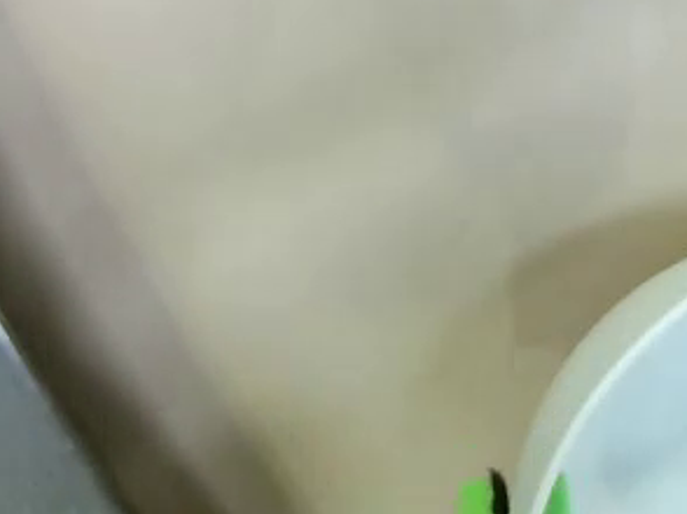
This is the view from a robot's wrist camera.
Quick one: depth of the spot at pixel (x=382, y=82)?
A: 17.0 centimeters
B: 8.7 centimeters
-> A
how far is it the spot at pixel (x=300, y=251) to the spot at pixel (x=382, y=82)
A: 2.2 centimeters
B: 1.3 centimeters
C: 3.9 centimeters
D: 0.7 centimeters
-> C
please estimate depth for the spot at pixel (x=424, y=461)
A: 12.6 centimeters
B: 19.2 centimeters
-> B
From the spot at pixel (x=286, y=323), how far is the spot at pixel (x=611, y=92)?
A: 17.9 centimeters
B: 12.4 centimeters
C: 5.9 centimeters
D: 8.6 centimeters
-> D
